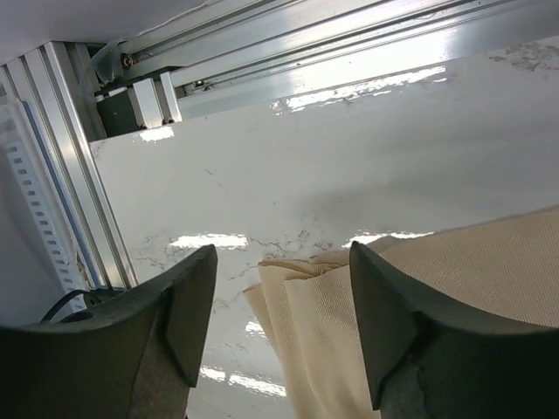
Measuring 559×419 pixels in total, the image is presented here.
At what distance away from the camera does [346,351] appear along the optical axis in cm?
22.7

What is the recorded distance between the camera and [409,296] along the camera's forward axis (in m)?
0.090

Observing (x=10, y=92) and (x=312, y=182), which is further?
(x=10, y=92)

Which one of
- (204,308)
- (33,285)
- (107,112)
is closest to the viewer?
(204,308)

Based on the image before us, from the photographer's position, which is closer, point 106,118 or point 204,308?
point 204,308

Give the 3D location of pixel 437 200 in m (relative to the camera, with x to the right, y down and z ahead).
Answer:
(0.075, -0.005, 0.168)

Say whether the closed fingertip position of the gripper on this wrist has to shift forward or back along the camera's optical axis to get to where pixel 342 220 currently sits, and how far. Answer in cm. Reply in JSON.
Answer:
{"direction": "forward", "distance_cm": 4.7}

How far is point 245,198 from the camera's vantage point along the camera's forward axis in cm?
22.2

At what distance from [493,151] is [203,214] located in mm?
179

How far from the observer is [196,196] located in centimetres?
24.1

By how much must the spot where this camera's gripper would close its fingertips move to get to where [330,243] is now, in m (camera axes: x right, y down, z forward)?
(0.029, 0.001, 0.056)

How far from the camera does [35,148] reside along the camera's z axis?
1.009 ft

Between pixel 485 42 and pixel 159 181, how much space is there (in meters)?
0.216

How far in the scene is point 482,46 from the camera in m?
0.152

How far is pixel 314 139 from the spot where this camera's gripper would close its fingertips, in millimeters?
71

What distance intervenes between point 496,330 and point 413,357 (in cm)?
2.2

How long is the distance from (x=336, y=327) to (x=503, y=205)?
12.4 cm

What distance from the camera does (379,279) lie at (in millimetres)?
106

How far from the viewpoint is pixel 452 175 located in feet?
0.530

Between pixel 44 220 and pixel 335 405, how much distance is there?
32.5 cm

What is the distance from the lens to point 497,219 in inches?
6.26

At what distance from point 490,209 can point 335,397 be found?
16.8 centimetres

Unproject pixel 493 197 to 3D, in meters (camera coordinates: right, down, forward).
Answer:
(0.097, -0.006, 0.157)

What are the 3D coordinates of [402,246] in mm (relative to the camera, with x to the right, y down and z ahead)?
(63, 19, 184)

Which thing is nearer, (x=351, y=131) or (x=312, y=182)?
(x=351, y=131)

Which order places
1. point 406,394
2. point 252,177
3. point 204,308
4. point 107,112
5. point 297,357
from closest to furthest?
point 406,394
point 204,308
point 252,177
point 297,357
point 107,112

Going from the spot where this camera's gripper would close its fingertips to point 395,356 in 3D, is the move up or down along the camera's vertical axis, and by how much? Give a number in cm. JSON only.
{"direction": "down", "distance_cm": 2.1}
